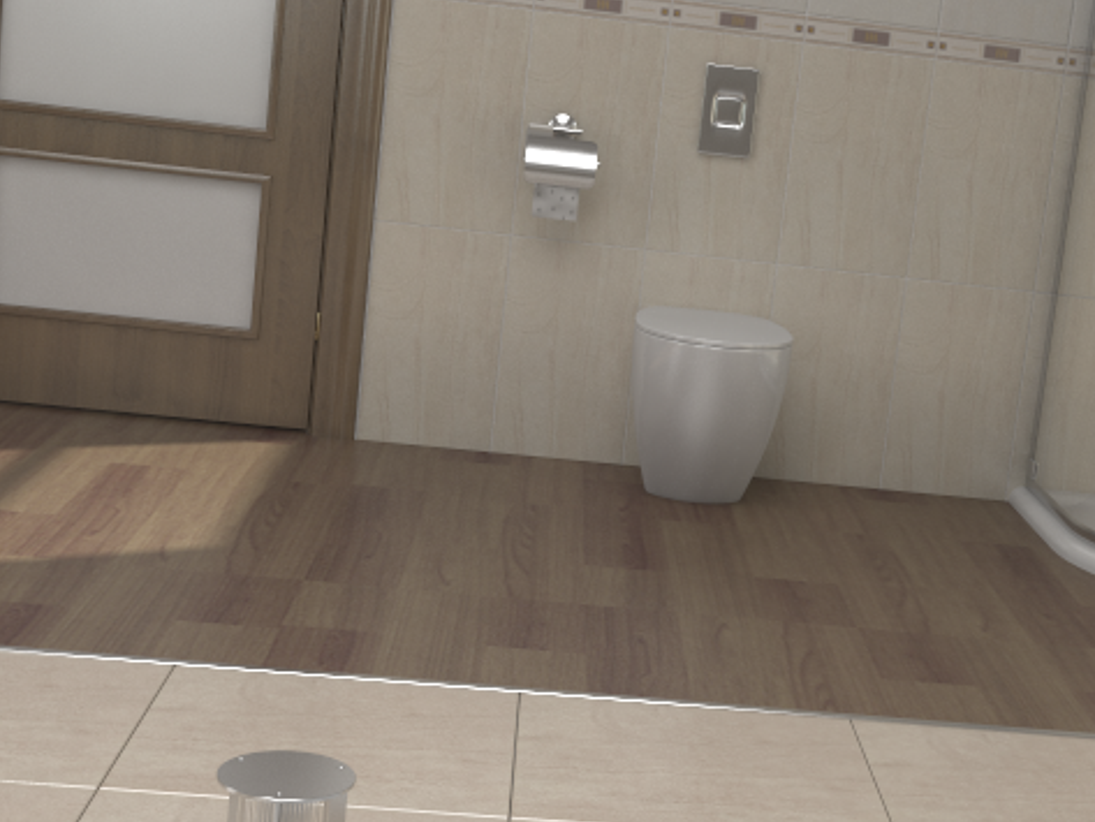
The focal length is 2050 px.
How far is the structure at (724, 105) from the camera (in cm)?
462.7
